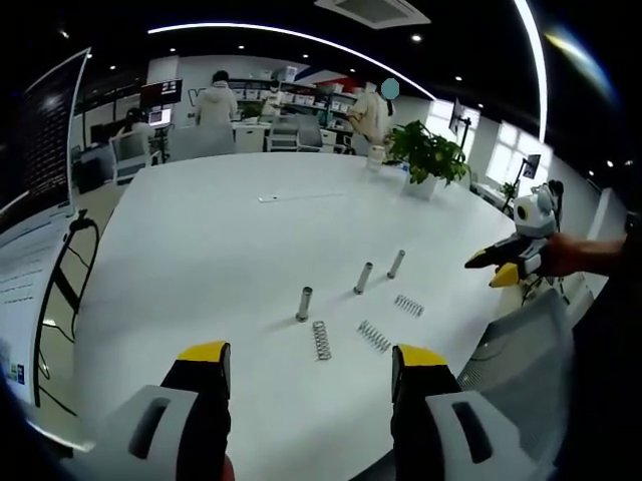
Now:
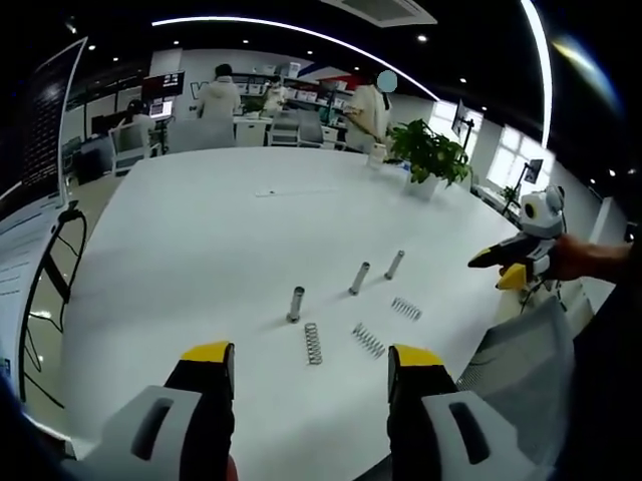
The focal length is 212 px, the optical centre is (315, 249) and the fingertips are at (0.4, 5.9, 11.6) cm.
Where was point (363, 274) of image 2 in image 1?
[367, 273]
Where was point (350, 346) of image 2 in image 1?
[356, 342]
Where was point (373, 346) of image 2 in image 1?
[378, 341]
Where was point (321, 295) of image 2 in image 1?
[328, 294]
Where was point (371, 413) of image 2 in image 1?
[374, 411]
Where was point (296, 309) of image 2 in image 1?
[304, 308]
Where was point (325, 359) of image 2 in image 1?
[333, 355]
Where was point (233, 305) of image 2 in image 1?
[241, 307]
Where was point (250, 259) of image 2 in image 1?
[256, 263]
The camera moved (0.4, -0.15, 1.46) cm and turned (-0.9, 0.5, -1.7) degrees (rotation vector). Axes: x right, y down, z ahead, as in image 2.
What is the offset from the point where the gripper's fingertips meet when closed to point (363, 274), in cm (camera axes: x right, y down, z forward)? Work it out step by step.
Same point in image 1: (367, 273)
Lens distortion: small
Corrected for the turn = (367, 273) rotated by (0.9, -0.5, 1.7) degrees = (364, 271)
Shift in y = 271 - 274 = -3 px, too small to triangulate
Estimated depth: about 29.6 cm
Right of the camera = (x - centre x) * depth / focal length = (363 - 315) * 29.6 / 212 = 6.7 cm
Down from the camera = (y - centre y) * depth / focal length = (274 - 249) * 29.6 / 212 = 3.5 cm
Offset = (right, down, depth) - fingertips = (6.7, 3.5, 29.6) - (0.4, 5.9, 11.6) = (6.3, -2.4, 18.0) cm
Is that point where the fingertips would close? no
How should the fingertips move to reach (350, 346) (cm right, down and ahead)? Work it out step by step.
Same point in image 1: (356, 342)
Lens distortion: small
Corrected for the turn = (356, 342) rotated by (0.9, -0.5, 1.7) degrees = (351, 339)
Shift in y = 339 - 346 = -7 px, too small to triangulate
Estimated depth: about 24.9 cm
Right of the camera: about 4.5 cm
Down from the camera: about 12.4 cm
Offset = (right, down, depth) - fingertips = (4.5, 12.4, 24.9) - (0.4, 5.9, 11.6) = (4.1, 6.5, 13.3) cm
Is that point where the fingertips would close? no
